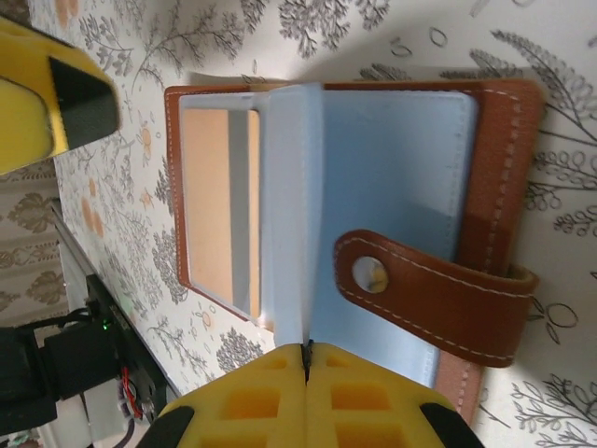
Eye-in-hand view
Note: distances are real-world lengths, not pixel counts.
[INFO] distance from the spot at <61, 283> to the spot at <541, 163>: 74.4 centimetres
[INFO] lens-to-spot at <145, 182> distance: 25.3 centimetres
[INFO] measured depth of the spot at <492, 82>: 7.7 centimetres
[INFO] the spot at <400, 178> to the spot at <145, 182> dist: 20.9 centimetres
[INFO] the spot at <503, 245>–the spot at <340, 102> distance: 5.6 centimetres
